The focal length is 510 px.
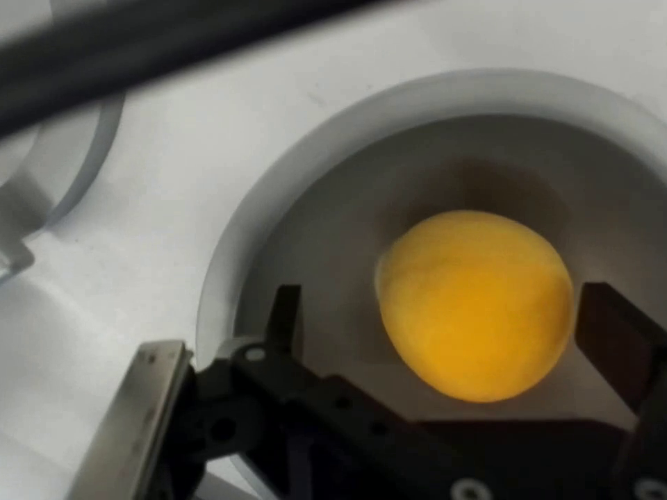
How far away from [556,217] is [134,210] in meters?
0.122

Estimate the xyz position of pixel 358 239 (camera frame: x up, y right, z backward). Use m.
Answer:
(0.003, 0.008, -0.156)

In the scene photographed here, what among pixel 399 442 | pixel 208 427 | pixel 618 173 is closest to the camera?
pixel 399 442

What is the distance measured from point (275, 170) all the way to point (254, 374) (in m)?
0.057

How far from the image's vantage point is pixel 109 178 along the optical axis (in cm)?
14.0

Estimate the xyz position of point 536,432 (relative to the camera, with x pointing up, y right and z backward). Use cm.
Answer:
(-3.3, 3.7, -9.1)

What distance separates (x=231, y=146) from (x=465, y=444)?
9.3 cm

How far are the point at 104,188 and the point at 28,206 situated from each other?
1.9cm

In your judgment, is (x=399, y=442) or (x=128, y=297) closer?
(x=399, y=442)

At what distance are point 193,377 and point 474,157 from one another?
0.096m

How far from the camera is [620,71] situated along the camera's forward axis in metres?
0.130

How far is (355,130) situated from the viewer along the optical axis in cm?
13.6

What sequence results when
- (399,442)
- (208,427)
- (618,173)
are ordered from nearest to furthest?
(399,442) < (208,427) < (618,173)

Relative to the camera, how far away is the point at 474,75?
12.9 cm

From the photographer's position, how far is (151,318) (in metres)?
0.150

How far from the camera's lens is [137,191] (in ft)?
0.460

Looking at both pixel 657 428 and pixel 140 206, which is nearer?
pixel 657 428

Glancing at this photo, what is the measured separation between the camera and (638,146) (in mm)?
134

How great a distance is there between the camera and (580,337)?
15.7 centimetres

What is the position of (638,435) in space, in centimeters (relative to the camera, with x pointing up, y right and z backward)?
(-2.9, 4.8, -7.8)

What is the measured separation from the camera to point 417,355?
14.2cm

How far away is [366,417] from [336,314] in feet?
0.249

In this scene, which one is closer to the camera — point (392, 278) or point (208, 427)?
point (208, 427)
